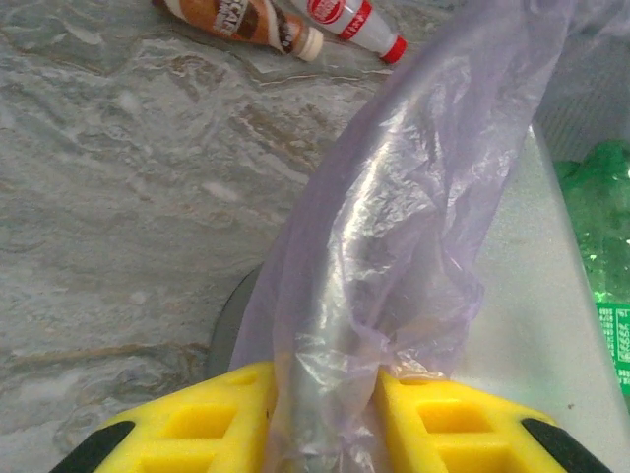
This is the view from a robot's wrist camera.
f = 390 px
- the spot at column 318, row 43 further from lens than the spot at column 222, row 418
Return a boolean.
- True
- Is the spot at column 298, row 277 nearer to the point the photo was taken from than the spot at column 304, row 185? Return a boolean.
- True
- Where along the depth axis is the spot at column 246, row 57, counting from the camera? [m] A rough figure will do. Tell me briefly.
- Maybe 0.40 meters.
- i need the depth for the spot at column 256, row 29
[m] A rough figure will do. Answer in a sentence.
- I'd estimate 0.37 meters.
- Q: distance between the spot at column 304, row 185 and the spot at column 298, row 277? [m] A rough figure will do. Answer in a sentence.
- I'd say 0.32 meters.
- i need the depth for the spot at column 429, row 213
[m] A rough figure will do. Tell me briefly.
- 0.08 meters, roughly.
